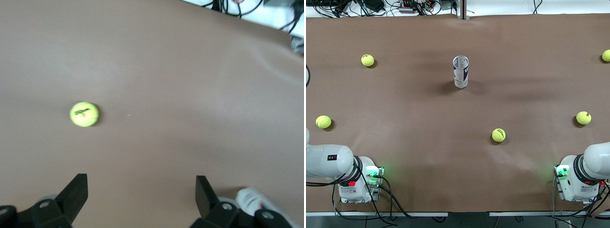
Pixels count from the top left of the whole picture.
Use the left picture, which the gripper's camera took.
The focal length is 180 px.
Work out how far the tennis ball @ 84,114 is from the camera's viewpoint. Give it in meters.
It's roughly 0.486 m from the lens.
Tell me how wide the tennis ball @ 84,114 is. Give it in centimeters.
My estimate is 7.7 cm.
